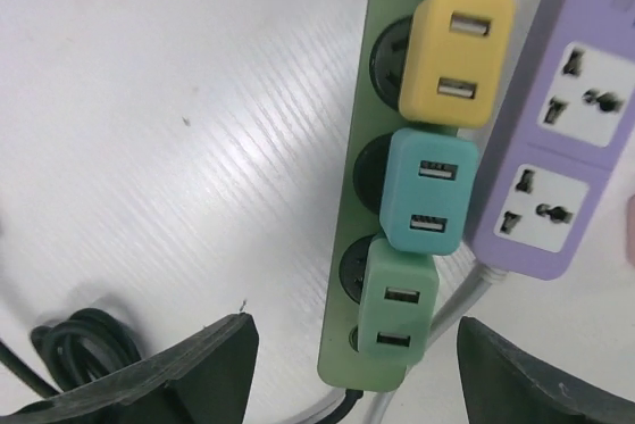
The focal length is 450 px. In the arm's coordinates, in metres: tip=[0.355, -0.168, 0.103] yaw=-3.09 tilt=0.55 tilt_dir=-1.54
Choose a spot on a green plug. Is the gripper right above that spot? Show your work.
Green plug: pixel (397, 307)
Going straight down, the gripper lands at: (356, 299)
Error right in the image ≈ 0.015 m
Error up in the image ≈ -0.001 m
Image right, in the arm's axes = (cos(yaw), sin(yaw)) = (cos(-3.09), sin(-3.09)) = (-0.999, -0.052)
Image up, in the arm's axes = (-sin(yaw), cos(yaw)) = (0.052, -0.999)
Move = error right · image right + error up · image up = 0.015 · (-0.999, -0.052) + (-0.001) · (0.052, -0.999) = (-0.015, 0.000) m
Target = tip + move = (0.355, -0.168) + (-0.015, 0.000) = (0.340, -0.168) m
Length of the move = √((-0.015)² + 0.000²) = 0.015 m
Lined up (within 0.02 m)? 0.015 < 0.02, so yes
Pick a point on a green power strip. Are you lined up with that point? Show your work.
Green power strip: pixel (339, 352)
Going straight down, the gripper lands at: (356, 299)
Error right in the image ≈ -0.010 m
Error up in the image ≈ -0.048 m
Image right, in the arm's axes = (cos(yaw), sin(yaw)) = (cos(-3.09), sin(-3.09)) = (-0.999, -0.052)
Image up, in the arm's axes = (-sin(yaw), cos(yaw)) = (0.052, -0.999)
Move = error right · image right + error up · image up = -0.010 · (-0.999, -0.052) + (-0.048) · (0.052, -0.999) = (0.007, 0.048) m
Target = tip + move = (0.355, -0.168) + (0.007, 0.048) = (0.362, -0.120) m
Length of the move = √(0.007² + 0.048²) = 0.049 m
Lined up (within 0.02 m)? 0.049 ≥ 0.02, so no
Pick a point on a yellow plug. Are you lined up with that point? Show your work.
Yellow plug: pixel (453, 59)
Going straight down, the gripper lands at: (356, 299)
Error right in the image ≈ 0.030 m
Error up in the image ≈ 0.082 m
Image right, in the arm's axes = (cos(yaw), sin(yaw)) = (cos(-3.09), sin(-3.09)) = (-0.999, -0.052)
Image up, in the arm's axes = (-sin(yaw), cos(yaw)) = (0.052, -0.999)
Move = error right · image right + error up · image up = 0.030 · (-0.999, -0.052) + 0.082 · (0.052, -0.999) = (-0.026, -0.083) m
Target = tip + move = (0.355, -0.168) + (-0.026, -0.083) = (0.329, -0.251) m
Length of the move = √((-0.026)² + (-0.083)²) = 0.087 m
Lined up (within 0.02 m)? 0.087 ≥ 0.02, so no
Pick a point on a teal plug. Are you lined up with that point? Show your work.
Teal plug: pixel (426, 201)
Going straight down, the gripper lands at: (356, 299)
Error right in the image ≈ 0.024 m
Error up in the image ≈ 0.038 m
Image right, in the arm's axes = (cos(yaw), sin(yaw)) = (cos(-3.09), sin(-3.09)) = (-0.999, -0.052)
Image up, in the arm's axes = (-sin(yaw), cos(yaw)) = (0.052, -0.999)
Move = error right · image right + error up · image up = 0.024 · (-0.999, -0.052) + 0.038 · (0.052, -0.999) = (-0.022, -0.039) m
Target = tip + move = (0.355, -0.168) + (-0.022, -0.039) = (0.333, -0.207) m
Length of the move = √((-0.022)² + (-0.039)²) = 0.045 m
Lined up (within 0.02 m)? 0.045 ≥ 0.02, so no
